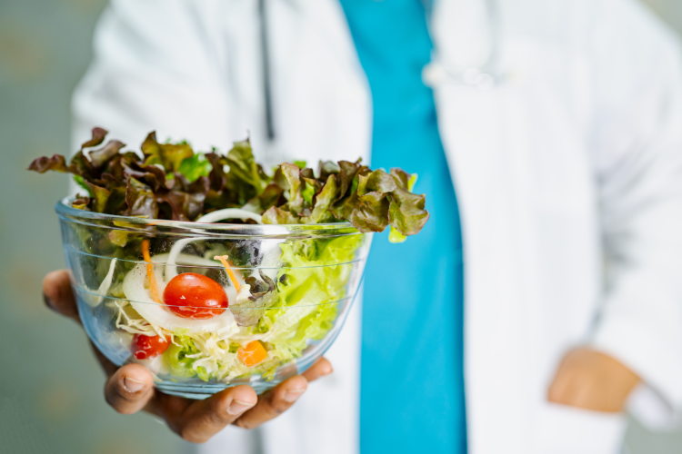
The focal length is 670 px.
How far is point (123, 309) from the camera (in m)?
0.330
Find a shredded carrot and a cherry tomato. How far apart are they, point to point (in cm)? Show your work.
Shredded carrot: pixel (150, 271), depth ≈ 31.8 cm
Cherry tomato: pixel (195, 296), depth ≈ 30.8 cm
Difference across the image ≈ 2.6 cm
Depth difference = 31.8 - 30.8 = 1.0 cm
Straight-line distance = sqrt(difference across the image^2 + depth difference^2) = sqrt(2.6^2 + 1.0^2) = 2.8 cm
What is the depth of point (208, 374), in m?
0.334
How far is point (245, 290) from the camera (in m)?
0.315
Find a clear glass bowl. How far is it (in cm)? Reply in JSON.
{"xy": [216, 335], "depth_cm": 31.7}
